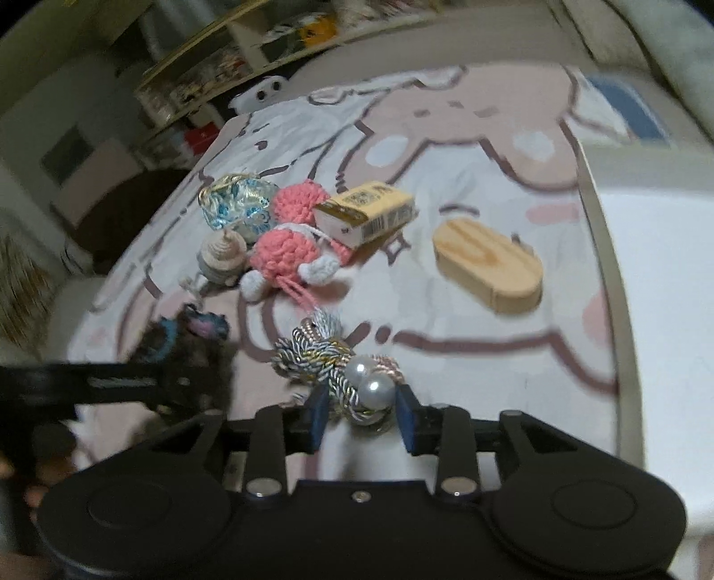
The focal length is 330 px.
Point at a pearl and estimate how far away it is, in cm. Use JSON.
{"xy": [375, 391], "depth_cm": 14.0}
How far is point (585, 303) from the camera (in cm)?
18.8
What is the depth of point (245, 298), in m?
0.294
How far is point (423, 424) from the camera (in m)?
0.096
